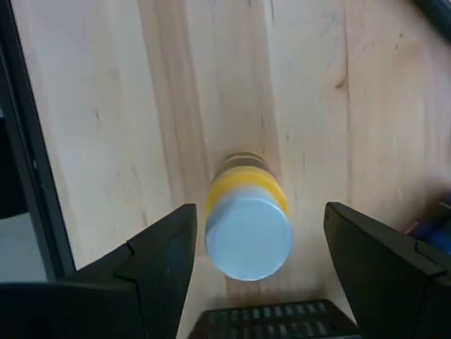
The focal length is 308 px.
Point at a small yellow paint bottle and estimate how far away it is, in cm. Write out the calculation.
Pixel: (248, 221)
Edge pixels: (204, 219), (288, 213)
Size in pixels = √((288 − 204)² + (219 − 213)²) = 84 px
Actual size ≈ 2.7 cm
Distance from the camera = focal length × actual size ÷ size in pixels = 308 × 2.7 ÷ 84 = 9.9 cm
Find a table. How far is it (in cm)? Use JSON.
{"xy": [174, 112], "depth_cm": 18.4}
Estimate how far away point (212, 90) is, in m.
0.18
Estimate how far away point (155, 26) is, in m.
0.17
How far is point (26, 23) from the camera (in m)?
0.17
